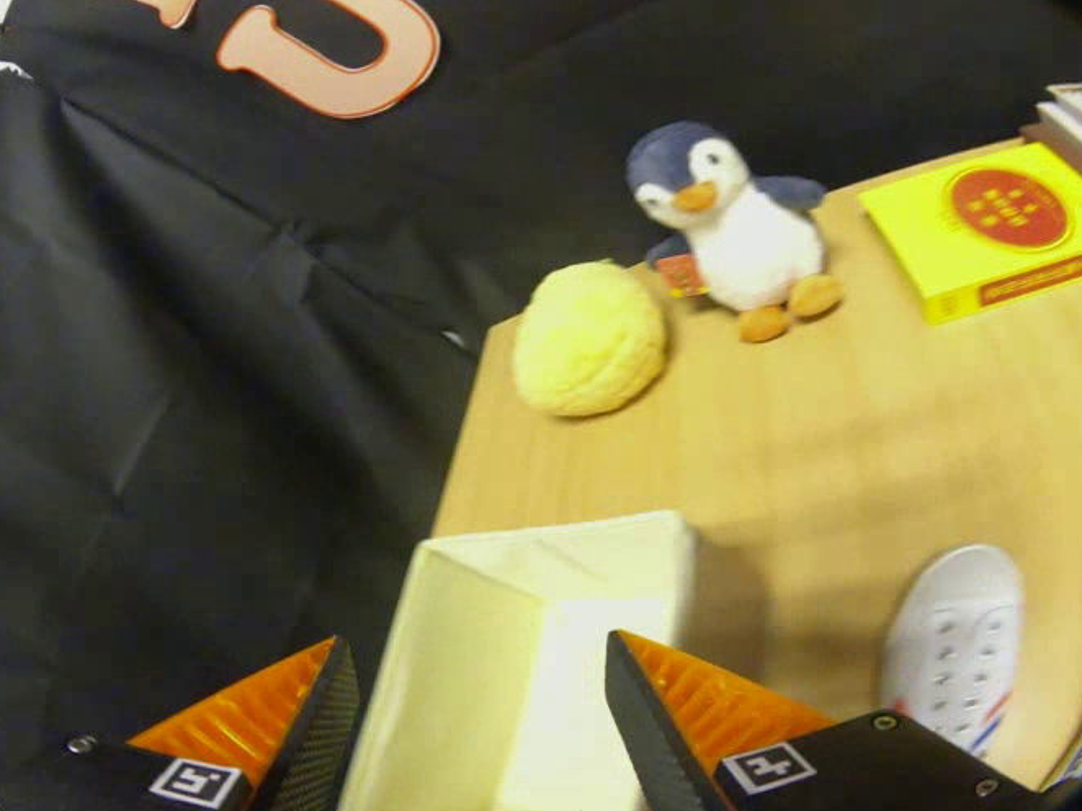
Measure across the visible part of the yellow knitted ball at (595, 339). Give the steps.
True span ≈ 14.4 cm
Endpoints: (517, 339), (666, 339)
Apparent span = 666 - 517 = 149 px
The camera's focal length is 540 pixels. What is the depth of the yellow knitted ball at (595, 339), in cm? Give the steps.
Distance = focal length · true span / apparent span = 540 · 14.4 / 149 = 52.2 cm
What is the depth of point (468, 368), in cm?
113.7
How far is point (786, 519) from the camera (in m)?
0.350
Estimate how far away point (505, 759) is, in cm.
35.7
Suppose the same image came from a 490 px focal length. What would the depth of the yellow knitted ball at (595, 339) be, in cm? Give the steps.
Distance = focal length · true span / apparent span = 490 · 14.4 / 149 = 47.4 cm
